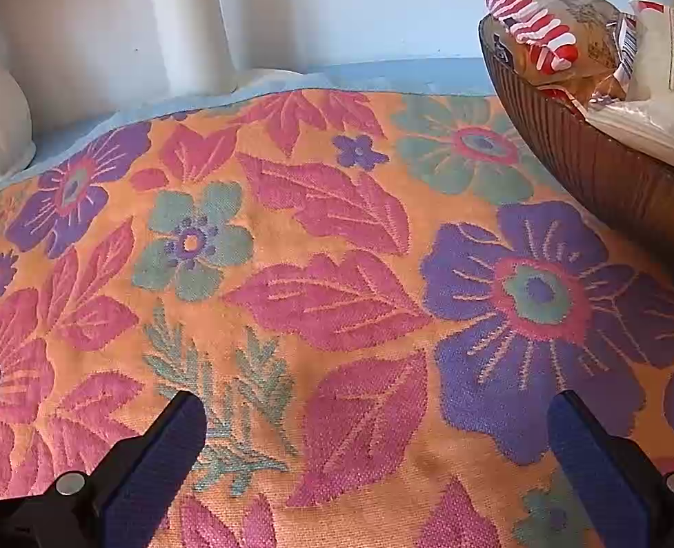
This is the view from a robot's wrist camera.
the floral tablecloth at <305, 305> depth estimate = 16.1 cm
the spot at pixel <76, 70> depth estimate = 30.7 cm
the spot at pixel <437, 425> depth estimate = 12.6 cm
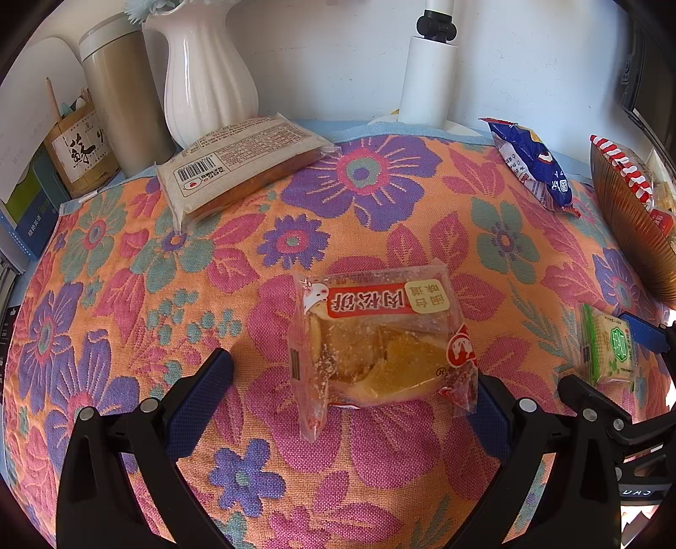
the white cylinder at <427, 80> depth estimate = 17.7 cm
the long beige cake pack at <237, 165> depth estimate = 14.9 cm
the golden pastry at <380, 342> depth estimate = 8.2 cm
